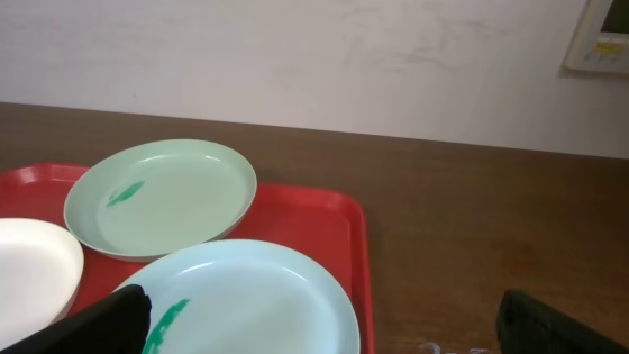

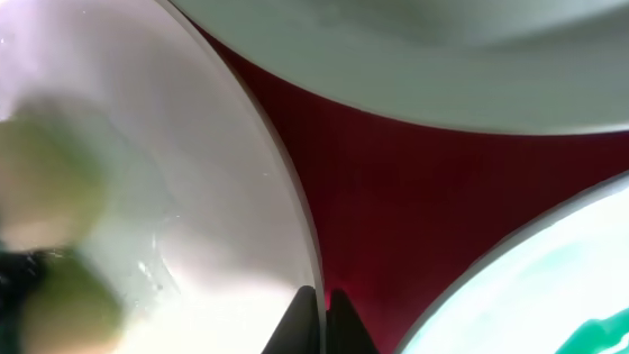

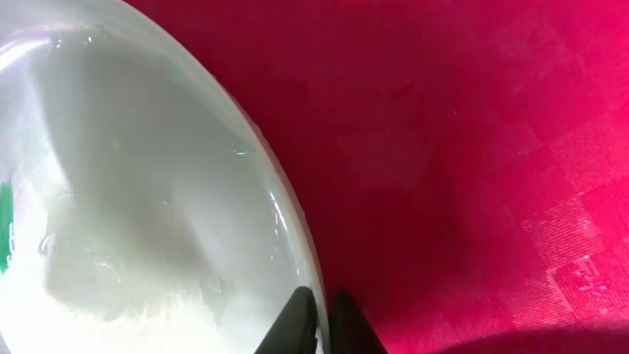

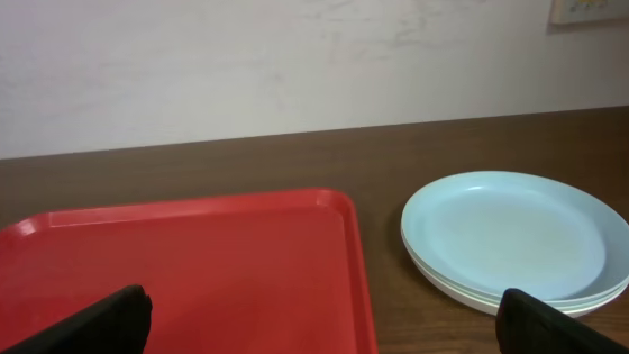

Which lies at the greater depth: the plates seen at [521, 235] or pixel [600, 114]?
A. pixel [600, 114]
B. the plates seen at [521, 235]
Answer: A
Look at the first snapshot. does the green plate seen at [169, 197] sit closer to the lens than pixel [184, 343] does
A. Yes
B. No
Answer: B
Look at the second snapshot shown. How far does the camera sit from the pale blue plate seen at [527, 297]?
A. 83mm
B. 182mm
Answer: A
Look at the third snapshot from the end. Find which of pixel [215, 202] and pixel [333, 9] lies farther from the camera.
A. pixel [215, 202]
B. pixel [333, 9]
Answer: A
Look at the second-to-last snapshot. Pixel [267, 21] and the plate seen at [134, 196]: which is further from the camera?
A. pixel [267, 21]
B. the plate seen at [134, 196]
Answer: B
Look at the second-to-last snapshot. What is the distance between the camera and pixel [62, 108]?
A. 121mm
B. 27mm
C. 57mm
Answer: A
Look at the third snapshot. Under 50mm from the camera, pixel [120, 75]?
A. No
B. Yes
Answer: A
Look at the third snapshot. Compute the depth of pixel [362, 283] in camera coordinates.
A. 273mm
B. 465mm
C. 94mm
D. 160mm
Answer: C
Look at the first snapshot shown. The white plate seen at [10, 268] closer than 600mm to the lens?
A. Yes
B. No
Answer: A
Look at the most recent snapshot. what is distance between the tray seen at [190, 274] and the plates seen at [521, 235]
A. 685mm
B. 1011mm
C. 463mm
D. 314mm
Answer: D
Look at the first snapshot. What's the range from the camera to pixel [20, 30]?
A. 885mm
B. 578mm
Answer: B
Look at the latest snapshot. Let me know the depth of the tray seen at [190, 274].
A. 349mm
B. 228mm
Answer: A
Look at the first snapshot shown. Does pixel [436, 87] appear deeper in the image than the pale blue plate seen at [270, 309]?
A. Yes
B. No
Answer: A
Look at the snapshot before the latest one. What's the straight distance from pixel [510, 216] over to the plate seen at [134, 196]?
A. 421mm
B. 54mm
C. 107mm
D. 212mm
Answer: C
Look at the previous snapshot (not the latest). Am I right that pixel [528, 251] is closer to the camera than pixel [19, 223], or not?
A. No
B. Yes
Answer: B
